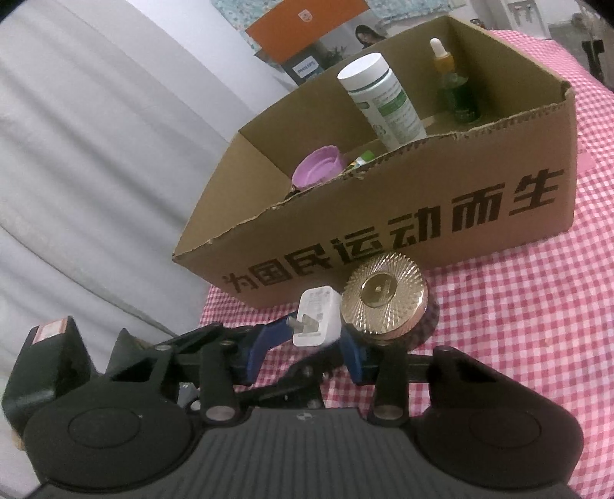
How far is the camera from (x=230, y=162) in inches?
12.55

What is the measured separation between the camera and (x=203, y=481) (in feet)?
0.115

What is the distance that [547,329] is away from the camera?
4.72 inches

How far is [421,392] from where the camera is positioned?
0.468 feet

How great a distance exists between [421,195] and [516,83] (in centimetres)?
11.7

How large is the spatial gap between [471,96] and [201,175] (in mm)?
1260

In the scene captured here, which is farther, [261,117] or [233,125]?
[233,125]

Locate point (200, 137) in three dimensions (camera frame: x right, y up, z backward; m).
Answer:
(-0.518, 0.617, -1.265)

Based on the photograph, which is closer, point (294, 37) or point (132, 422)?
point (132, 422)

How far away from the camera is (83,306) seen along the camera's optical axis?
0.775m

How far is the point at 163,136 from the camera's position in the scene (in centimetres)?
111.2

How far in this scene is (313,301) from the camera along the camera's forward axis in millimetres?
192

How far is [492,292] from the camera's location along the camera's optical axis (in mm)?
157

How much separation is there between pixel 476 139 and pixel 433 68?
20.9 cm

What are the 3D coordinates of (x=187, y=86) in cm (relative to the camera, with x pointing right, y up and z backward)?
(-58.8, 86.9, -114.6)

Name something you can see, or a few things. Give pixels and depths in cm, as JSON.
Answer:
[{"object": "grey draped cloth", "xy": [96, 154], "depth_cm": 87.2}]

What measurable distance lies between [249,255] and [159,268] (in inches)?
40.73

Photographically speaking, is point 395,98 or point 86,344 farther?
point 86,344
